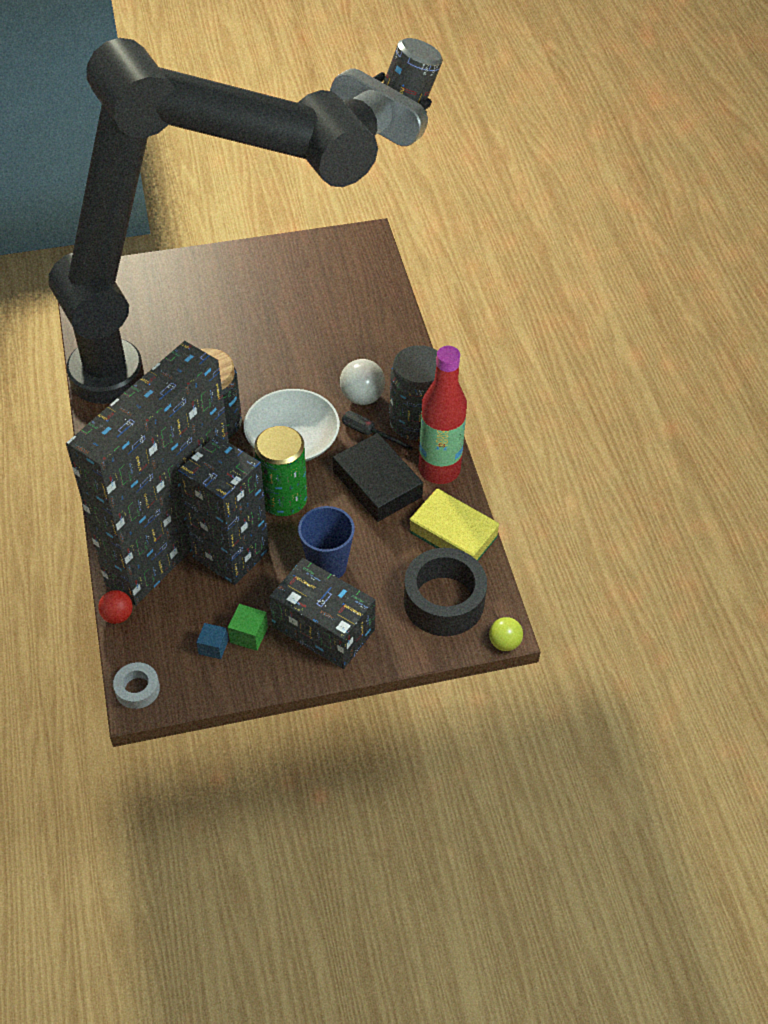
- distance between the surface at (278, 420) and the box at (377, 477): 0.6 feet
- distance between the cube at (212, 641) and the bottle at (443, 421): 1.4 feet
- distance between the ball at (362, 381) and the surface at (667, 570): 3.0 feet
